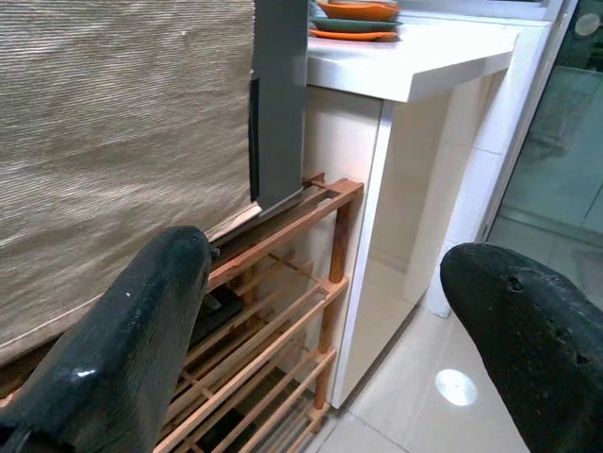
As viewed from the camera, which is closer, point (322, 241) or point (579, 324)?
point (579, 324)

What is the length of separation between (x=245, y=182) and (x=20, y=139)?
0.18 meters

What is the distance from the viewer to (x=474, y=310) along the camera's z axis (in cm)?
8.7

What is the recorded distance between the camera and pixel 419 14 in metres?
0.87

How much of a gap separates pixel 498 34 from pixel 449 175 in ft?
1.02

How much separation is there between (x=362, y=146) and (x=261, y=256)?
0.22 metres

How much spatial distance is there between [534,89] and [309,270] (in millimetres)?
648

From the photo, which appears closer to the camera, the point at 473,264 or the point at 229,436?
the point at 473,264

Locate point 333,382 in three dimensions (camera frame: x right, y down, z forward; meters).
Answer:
(0.062, 0.330, 0.767)

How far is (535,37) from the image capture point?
0.76 m

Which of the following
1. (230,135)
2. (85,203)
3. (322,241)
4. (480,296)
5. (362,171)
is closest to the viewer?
(480,296)

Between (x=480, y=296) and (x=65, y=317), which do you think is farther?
(x=65, y=317)

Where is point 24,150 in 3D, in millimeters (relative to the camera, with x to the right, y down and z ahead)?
(-150, -38, 201)

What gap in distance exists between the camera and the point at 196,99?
0.902 ft

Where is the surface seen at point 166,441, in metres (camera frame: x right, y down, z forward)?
(-0.144, 0.231, 0.391)

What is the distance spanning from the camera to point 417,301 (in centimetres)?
106.8

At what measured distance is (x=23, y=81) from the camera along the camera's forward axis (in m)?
0.19

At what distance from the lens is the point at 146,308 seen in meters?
0.06

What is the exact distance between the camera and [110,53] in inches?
8.56

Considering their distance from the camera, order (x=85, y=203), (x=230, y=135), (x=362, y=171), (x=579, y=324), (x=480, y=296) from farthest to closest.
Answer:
(x=362, y=171), (x=230, y=135), (x=85, y=203), (x=480, y=296), (x=579, y=324)

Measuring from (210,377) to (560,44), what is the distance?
95.6 cm

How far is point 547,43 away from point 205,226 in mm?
830

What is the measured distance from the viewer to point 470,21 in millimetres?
815
